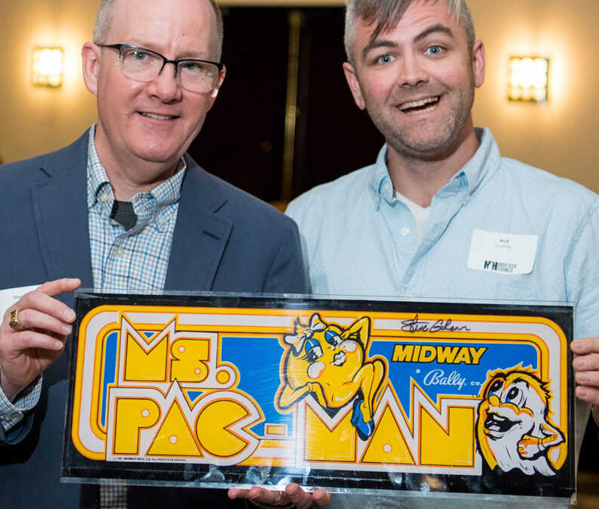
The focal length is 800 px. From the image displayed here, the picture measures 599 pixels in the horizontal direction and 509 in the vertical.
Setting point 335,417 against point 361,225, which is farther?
point 361,225

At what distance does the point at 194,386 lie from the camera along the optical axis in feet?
4.36

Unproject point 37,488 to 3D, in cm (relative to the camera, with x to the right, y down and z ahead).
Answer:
(-46, 41, 140)

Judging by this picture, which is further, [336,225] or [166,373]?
[336,225]

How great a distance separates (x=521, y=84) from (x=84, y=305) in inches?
236

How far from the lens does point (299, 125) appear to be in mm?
7382

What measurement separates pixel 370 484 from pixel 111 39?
0.95 meters

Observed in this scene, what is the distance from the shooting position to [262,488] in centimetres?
130

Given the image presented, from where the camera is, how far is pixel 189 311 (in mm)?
1329

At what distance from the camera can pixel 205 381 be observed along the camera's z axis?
1329 millimetres

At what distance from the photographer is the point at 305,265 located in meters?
1.85

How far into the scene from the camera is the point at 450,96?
1.68m

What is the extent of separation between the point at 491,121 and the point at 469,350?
18.9ft

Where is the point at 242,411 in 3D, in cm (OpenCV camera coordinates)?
(-10, 26, 133)

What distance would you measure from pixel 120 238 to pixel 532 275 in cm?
83

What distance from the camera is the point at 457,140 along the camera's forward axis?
172 cm

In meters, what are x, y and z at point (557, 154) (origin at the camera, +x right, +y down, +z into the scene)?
(2.17, -0.84, 6.71)

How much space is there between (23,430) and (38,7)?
7.00 m

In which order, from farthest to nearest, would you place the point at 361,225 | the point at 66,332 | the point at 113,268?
the point at 361,225 > the point at 113,268 > the point at 66,332

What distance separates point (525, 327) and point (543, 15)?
5.98 m

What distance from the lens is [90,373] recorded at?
131cm

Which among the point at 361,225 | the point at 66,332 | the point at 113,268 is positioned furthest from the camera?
the point at 361,225
